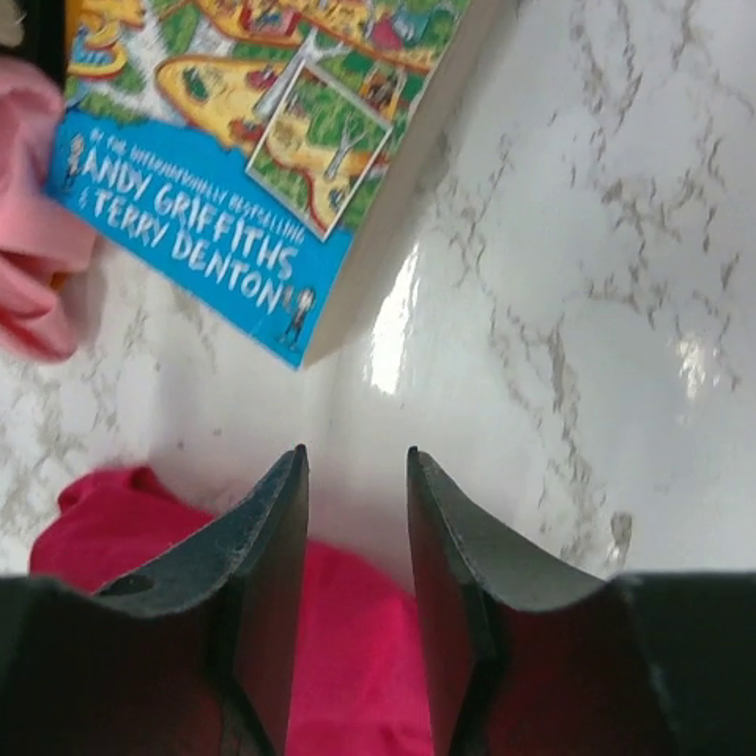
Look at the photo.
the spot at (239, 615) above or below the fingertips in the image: below
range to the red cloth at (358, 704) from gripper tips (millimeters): 124
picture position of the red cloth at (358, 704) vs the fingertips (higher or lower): lower
